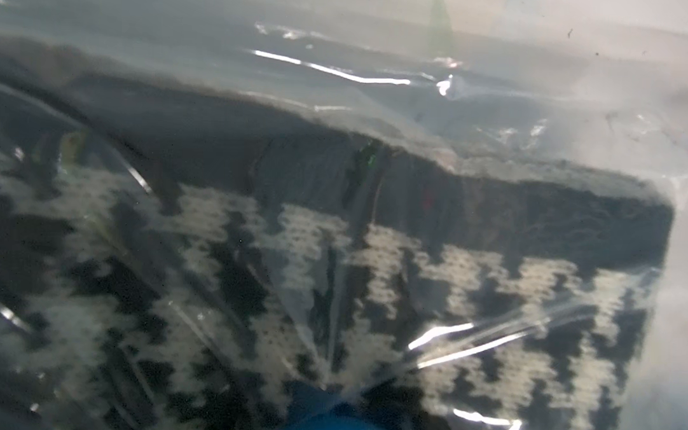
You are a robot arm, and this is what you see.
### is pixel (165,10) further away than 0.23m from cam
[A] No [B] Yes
A

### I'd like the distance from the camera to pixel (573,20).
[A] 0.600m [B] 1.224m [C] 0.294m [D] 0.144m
D

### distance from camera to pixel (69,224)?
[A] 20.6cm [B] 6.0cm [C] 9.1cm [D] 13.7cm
C

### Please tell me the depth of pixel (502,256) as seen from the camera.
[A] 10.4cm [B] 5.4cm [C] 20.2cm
A

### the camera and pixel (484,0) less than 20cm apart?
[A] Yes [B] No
A

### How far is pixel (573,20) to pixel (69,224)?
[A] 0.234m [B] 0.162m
B

